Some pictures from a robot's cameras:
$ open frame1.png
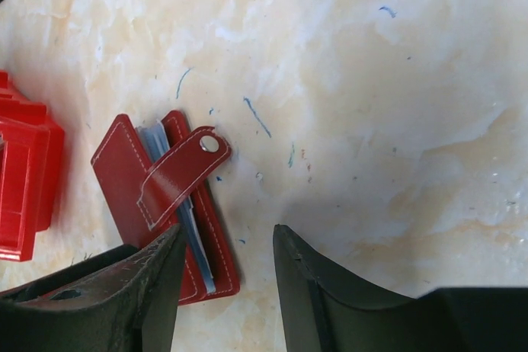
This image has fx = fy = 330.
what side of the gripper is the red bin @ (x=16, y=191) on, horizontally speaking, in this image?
left
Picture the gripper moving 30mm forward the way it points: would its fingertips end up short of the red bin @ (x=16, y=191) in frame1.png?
Yes
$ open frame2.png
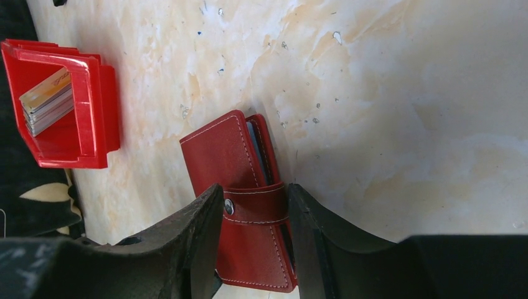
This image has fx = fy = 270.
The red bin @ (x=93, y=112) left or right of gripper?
left
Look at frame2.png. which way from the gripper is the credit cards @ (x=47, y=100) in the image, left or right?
left
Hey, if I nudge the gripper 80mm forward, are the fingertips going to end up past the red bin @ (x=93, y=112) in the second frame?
No
